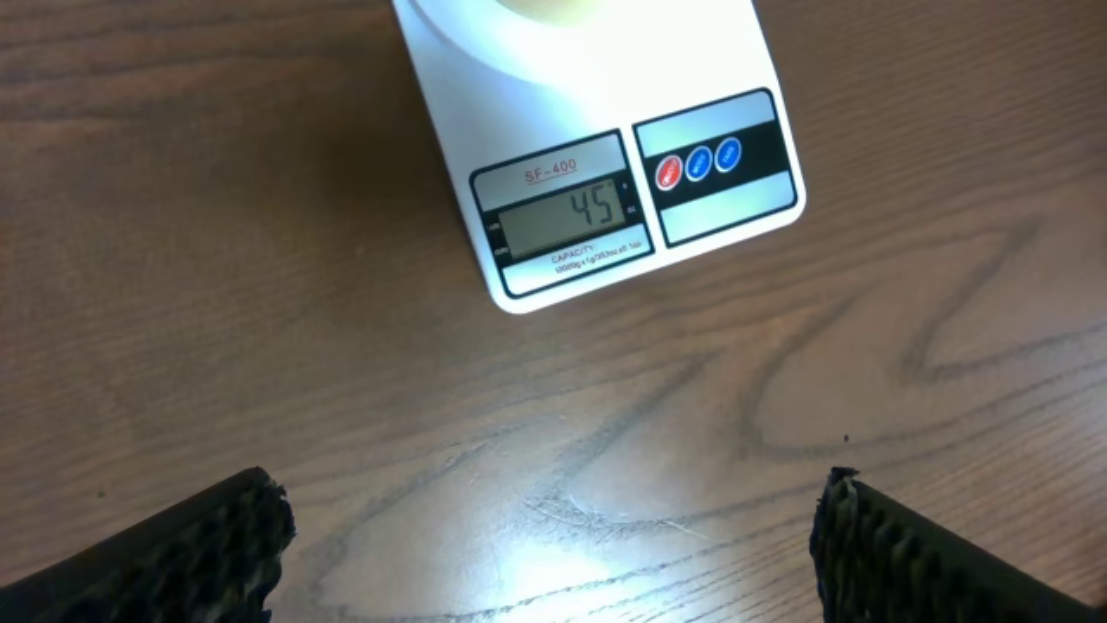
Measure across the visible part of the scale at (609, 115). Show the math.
Physical span ≈ 15.1 cm
Opposite edges: (446, 161), (769, 56)
Apparent span = √((769 - 446)² + (161 - 56)²) = 340 px
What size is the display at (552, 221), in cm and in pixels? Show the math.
Physical span ≈ 5.1 cm
Opposite edges: (505, 237), (618, 200)
Apparent span = √((618 - 505)² + (237 - 200)²) = 119 px
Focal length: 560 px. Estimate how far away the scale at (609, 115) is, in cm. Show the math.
Depth = focal length × physical span / apparent span = 560 × 15.1 / 340 = 24.9 cm
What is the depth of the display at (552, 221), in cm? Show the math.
Depth = focal length × physical span / apparent span = 560 × 5.1 / 119 = 24.0 cm
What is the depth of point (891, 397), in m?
0.278
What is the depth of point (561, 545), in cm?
25.1
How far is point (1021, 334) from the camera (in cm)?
29.0
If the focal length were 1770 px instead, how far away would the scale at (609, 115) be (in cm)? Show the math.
Depth = focal length × physical span / apparent span = 1770 × 15.1 / 340 = 78.6 cm
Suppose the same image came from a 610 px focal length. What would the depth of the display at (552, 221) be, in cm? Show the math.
Depth = focal length × physical span / apparent span = 610 × 5.1 / 119 = 26.1 cm
